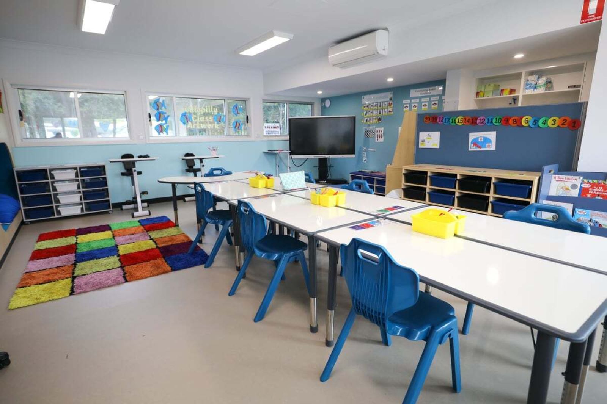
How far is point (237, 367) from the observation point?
1.75 meters

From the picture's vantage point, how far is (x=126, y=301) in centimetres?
249

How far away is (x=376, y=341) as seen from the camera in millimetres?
1952

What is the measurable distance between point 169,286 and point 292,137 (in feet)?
15.5

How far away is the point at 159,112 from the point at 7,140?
230cm

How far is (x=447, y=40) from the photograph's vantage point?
3557 mm

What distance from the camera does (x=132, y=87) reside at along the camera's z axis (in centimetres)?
551

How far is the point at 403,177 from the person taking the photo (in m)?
4.57

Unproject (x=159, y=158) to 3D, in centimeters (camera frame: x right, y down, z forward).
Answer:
(-280, -84, 594)

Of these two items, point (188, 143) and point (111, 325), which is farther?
point (188, 143)

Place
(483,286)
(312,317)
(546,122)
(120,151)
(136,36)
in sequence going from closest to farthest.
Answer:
(483,286) → (312,317) → (546,122) → (136,36) → (120,151)

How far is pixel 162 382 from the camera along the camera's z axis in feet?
5.42

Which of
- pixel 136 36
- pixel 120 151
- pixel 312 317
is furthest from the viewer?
pixel 120 151

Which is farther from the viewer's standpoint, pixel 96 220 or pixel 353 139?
pixel 353 139

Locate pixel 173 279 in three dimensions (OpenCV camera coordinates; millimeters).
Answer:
(-1211, 722, 2861)

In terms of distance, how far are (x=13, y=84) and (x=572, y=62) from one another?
7.71 meters

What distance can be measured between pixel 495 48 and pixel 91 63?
19.5 feet

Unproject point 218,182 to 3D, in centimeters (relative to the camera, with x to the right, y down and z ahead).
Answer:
(-106, -24, 382)

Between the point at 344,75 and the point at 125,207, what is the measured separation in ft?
14.7

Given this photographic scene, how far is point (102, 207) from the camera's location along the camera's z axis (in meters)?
5.21

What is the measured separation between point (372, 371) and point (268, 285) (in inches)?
49.6

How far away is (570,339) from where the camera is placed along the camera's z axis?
86cm

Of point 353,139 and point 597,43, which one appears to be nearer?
point 597,43
